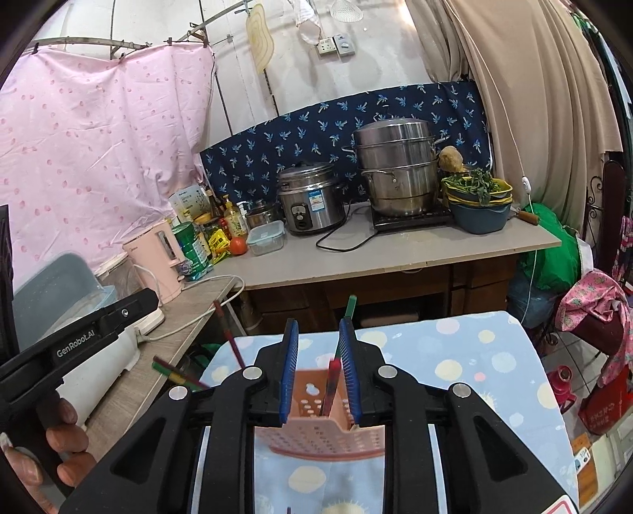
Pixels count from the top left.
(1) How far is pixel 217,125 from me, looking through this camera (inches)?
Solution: around 44.7 in
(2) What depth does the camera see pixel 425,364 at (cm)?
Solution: around 36.7 cm
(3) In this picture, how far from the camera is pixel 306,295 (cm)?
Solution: around 86.6 cm
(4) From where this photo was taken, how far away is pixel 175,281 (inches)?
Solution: around 28.6 in
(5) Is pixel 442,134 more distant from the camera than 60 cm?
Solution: yes
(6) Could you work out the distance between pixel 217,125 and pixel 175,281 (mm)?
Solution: around 939 mm
